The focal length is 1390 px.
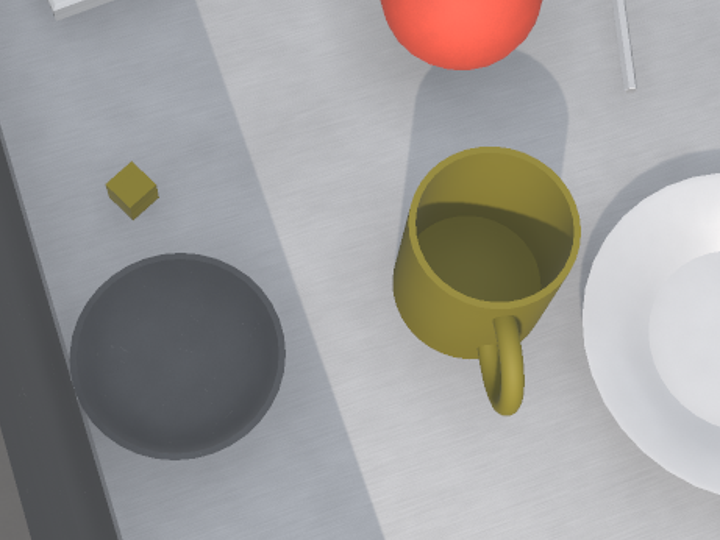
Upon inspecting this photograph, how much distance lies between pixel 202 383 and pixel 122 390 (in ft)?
0.118

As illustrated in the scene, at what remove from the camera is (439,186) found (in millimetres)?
616

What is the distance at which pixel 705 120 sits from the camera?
0.698 metres

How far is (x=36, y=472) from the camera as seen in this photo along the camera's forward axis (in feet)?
1.387

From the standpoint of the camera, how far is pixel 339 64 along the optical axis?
696mm

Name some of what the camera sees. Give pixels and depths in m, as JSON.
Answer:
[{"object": "bowl", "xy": [177, 356], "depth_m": 0.639}, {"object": "cube", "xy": [131, 191], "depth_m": 0.650}]

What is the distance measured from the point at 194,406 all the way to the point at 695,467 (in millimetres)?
227

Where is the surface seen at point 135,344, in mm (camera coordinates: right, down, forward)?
(-103, 34, 639)

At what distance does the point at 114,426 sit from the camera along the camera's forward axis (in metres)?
0.611

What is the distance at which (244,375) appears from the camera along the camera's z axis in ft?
2.085

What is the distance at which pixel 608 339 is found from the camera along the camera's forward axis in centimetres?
64.3

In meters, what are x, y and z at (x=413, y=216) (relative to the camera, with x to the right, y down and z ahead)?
(0.022, -0.023, 0.586)

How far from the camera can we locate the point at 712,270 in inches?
26.32
